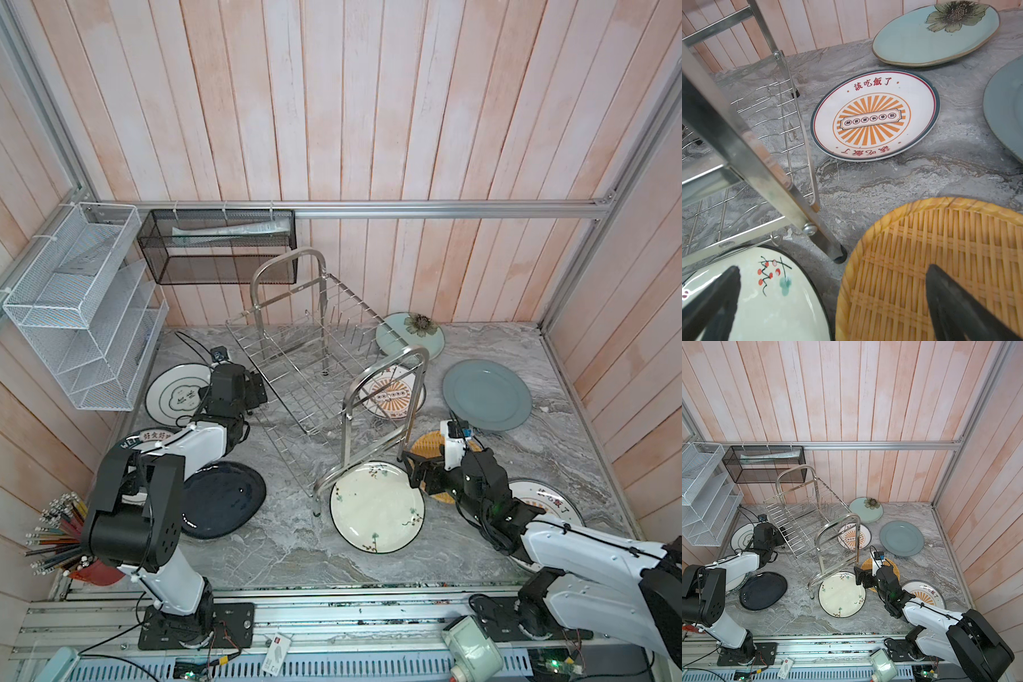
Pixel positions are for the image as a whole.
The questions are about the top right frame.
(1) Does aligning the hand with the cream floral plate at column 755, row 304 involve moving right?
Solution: No
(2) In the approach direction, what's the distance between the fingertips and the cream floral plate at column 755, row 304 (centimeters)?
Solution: 5.0 cm or so.
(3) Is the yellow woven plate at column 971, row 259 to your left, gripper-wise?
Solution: No
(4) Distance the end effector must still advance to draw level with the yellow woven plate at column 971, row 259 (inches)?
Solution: 1.6 in from the fingertips.
